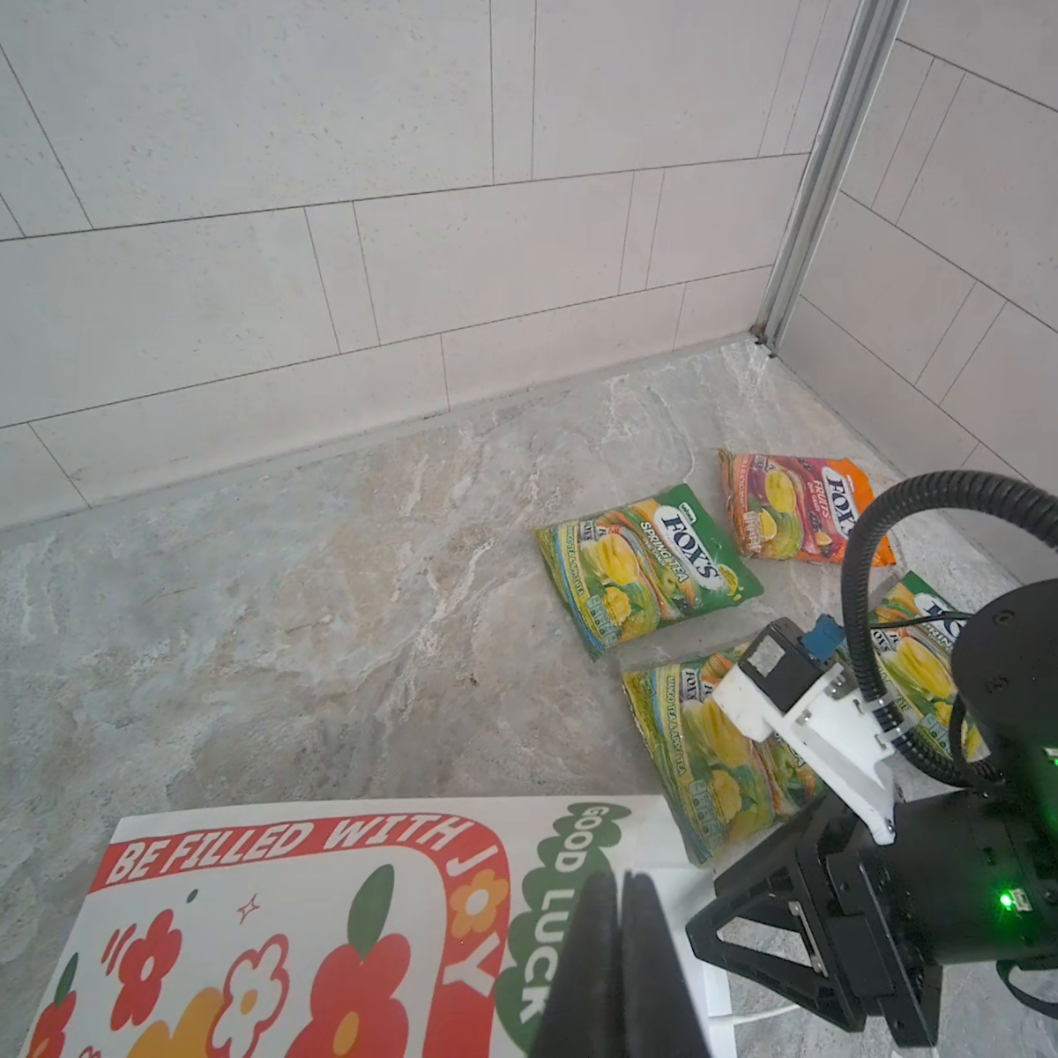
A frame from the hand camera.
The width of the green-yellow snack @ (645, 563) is 11.6 cm.
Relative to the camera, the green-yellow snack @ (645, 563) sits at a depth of 50.2 cm.
